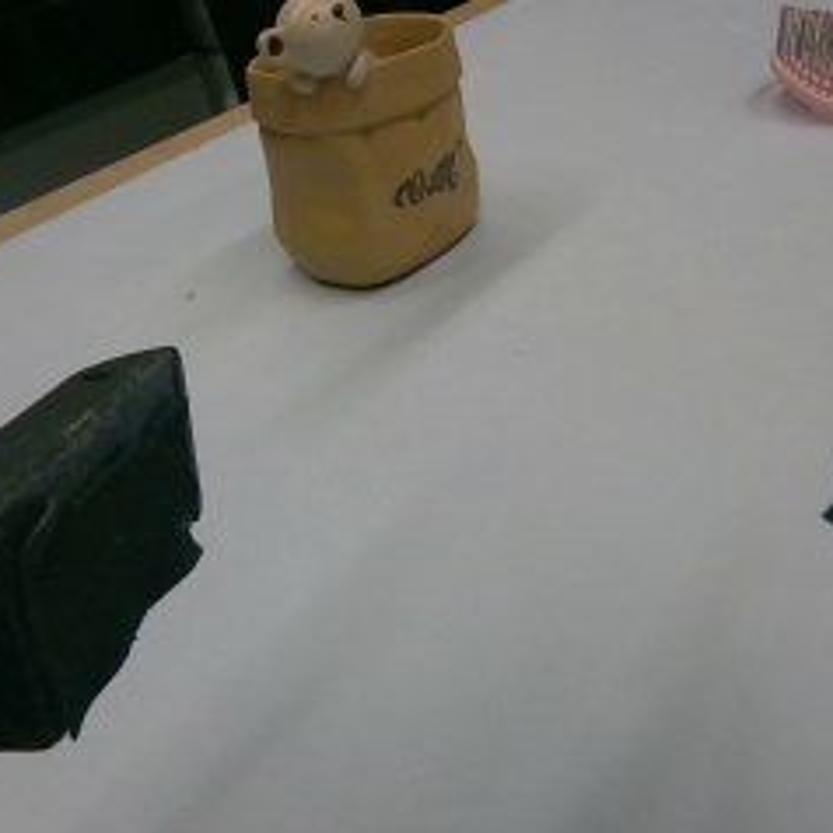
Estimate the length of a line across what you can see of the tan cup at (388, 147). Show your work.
Real size ≈ 7.4 cm
Endpoints: (267, 170), (463, 134)
Size in pixels = √((463 - 267)² + (170 - 134)²) = 199 px
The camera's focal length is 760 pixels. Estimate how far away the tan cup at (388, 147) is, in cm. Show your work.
Distance from the camera = focal length × real size / size in pixels = 760 × 7.4 / 199 = 28.3 cm
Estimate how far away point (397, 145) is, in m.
0.264
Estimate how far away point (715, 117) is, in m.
0.368
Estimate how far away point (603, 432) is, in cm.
21.6
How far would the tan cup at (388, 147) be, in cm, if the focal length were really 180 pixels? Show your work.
Distance from the camera = focal length × real size / size in pixels = 180 × 7.4 / 199 = 6.7 cm
